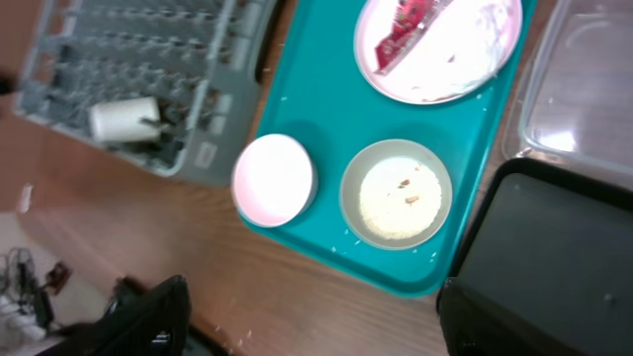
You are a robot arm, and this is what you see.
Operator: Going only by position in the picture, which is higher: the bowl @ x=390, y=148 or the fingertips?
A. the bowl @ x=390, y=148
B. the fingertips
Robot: A
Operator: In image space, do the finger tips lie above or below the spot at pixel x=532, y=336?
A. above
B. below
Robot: A
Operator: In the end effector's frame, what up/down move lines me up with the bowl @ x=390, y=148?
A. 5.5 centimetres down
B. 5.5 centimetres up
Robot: A
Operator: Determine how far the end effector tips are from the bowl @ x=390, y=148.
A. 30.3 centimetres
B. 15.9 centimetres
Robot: A
